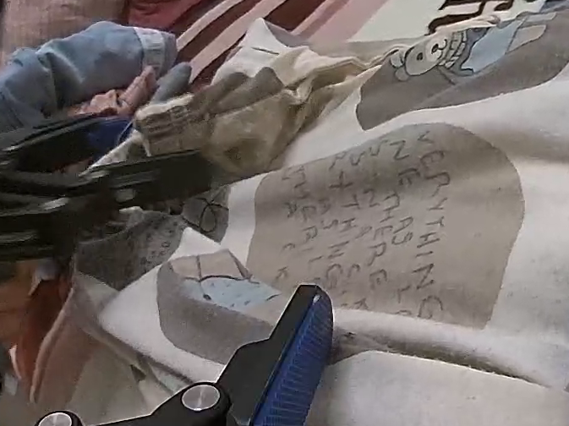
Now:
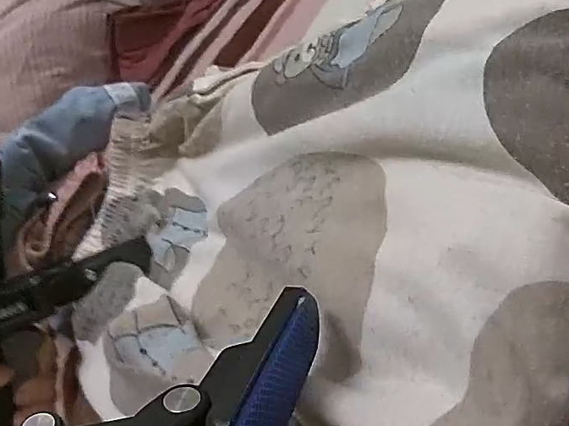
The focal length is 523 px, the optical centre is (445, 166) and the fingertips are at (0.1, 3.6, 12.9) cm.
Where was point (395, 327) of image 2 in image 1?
[535, 294]
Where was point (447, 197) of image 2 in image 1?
out of view
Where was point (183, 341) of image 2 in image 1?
[258, 292]
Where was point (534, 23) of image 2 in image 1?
out of view
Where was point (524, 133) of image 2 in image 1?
out of view
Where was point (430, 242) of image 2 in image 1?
out of view
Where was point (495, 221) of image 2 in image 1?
out of view
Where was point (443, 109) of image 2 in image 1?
out of view
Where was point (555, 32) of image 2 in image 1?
out of view
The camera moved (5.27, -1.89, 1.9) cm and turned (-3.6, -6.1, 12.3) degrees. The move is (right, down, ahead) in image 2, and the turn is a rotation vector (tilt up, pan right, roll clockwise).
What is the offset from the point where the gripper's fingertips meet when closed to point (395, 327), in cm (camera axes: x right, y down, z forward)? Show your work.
In image 1: (535, 294)
Lens distortion: small
Corrected for the turn = (535, 294) rotated by (3.6, 6.1, -12.3) degrees = (614, 235)
Parallax in x = 614 - 395 = 219 px
Pixels from centre = 614 - 445 = 169 px
Depth = (focal length · move right - pixels from centre · move ahead) / parallax = (523 · 5.27 - 169 · 1.9) / 219 = (2756.21 - 321.1) / 219 = 2435.11 / 219 = 11.1 cm
Right of the camera = (x - centre x) · depth / focal length = (395 - 445) · 11.1 / 523 = -1.1 cm
Down from the camera = (y - centre y) · depth / focal length = (327 - 166) · 11.1 / 523 = 3.4 cm
Offset = (right, down, depth) - fingertips = (-1.1, 3.4, 11.1) - (0.1, 3.6, 12.9) = (-1.2, -0.2, -1.8) cm
Between the fingers? yes
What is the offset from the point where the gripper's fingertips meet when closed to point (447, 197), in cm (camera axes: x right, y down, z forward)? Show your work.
In image 1: out of view, so can't triangulate
Depth ≈ 12.5 cm
Right of the camera = (x - centre x) · depth / focal length = (447 - 445) · 12.5 / 523 = 0.0 cm
Down from the camera = (y - centre y) · depth / focal length = (197 - 166) · 12.5 / 523 = 0.7 cm
Offset = (right, down, depth) - fingertips = (0.0, 0.7, 12.5) - (0.1, 3.6, 12.9) = (-0.1, -2.9, -0.4) cm
Between the fingers? no
